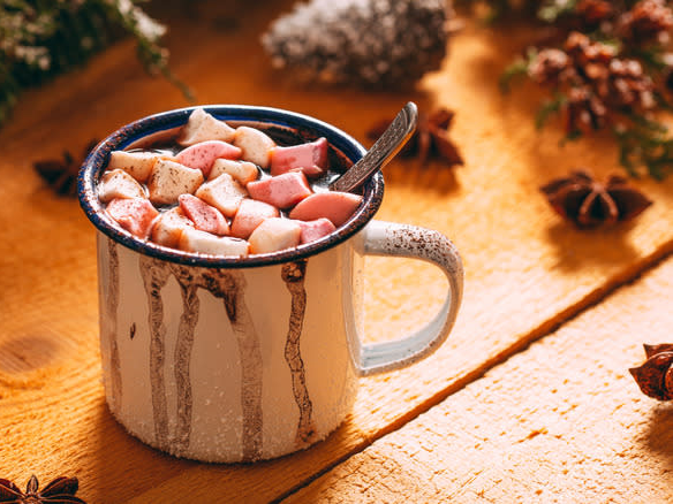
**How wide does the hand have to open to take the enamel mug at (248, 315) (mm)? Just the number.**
99

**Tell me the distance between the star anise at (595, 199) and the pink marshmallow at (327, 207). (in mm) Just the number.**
156

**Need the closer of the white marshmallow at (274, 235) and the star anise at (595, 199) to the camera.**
white marshmallow

